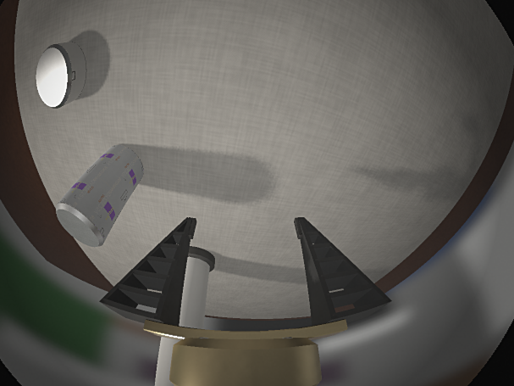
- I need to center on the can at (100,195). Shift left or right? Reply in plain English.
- My answer: left.
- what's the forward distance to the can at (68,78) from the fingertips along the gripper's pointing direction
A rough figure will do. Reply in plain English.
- 75mm in the pointing direction.
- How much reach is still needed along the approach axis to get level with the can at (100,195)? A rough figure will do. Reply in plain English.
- Around 24mm forward.
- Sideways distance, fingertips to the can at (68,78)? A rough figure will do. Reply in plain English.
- Something like 197mm to the left.
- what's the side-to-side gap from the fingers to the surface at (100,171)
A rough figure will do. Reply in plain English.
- Maybe 157mm to the left.
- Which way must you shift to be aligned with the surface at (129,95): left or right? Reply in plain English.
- The answer is left.
